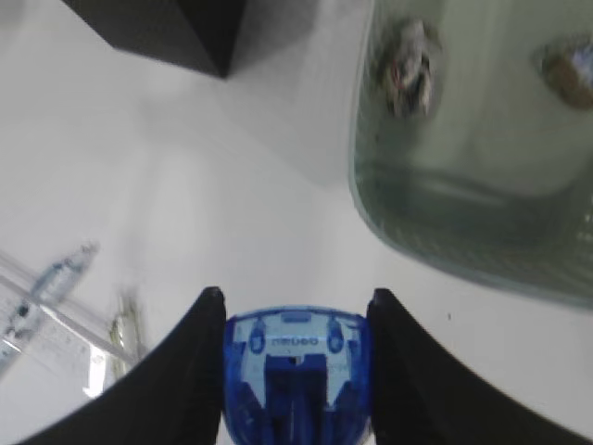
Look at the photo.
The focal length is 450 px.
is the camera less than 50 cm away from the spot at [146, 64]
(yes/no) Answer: yes
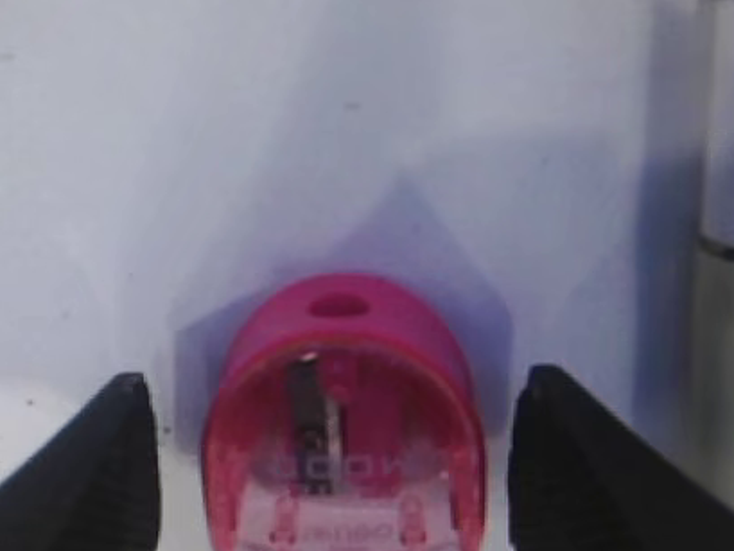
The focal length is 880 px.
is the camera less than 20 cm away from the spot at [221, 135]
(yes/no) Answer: yes
